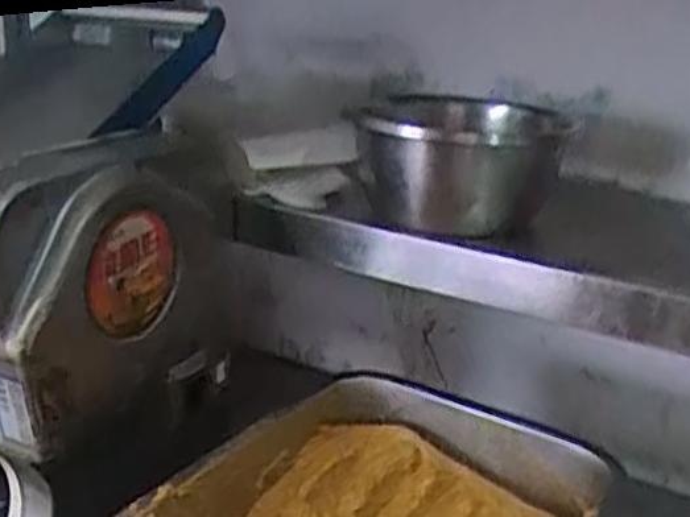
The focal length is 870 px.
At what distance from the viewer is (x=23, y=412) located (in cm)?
56.8

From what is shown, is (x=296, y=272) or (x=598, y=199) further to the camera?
(x=296, y=272)

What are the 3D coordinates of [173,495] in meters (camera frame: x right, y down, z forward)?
(-0.117, 0.162, 0.590)

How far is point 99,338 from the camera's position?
603mm

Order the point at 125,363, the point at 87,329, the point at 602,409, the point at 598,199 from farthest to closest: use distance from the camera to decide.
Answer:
the point at 602,409
the point at 598,199
the point at 125,363
the point at 87,329

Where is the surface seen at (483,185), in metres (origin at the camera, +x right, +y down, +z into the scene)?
(0.110, -0.058, 0.698)

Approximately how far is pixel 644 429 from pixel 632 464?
0.046 meters

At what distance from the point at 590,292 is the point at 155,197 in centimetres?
32.8

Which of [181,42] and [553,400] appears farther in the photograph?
[553,400]

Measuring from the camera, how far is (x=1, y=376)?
56.1 centimetres

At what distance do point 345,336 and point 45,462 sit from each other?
0.562 m

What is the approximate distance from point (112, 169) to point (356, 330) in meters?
0.542

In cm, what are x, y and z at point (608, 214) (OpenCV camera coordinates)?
(27.6, -4.6, 92.5)

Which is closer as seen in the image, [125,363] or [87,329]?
[87,329]

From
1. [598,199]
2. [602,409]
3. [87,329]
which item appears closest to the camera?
[87,329]

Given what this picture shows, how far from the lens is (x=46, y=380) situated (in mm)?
570

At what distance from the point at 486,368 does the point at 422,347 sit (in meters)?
0.080

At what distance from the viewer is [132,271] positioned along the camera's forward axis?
2.089 ft

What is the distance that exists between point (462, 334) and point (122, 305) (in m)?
0.520

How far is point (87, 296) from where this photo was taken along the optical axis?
1.920ft

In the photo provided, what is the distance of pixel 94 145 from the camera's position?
25.13 inches

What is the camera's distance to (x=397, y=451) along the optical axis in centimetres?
72.6

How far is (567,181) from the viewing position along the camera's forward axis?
34.26 inches
